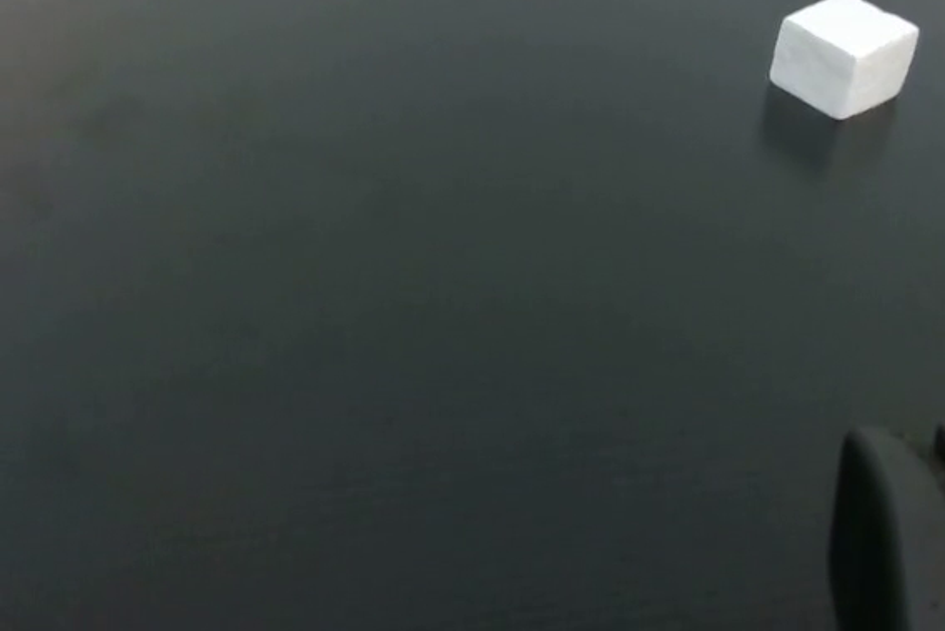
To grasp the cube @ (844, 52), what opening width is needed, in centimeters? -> ~4.7 cm.
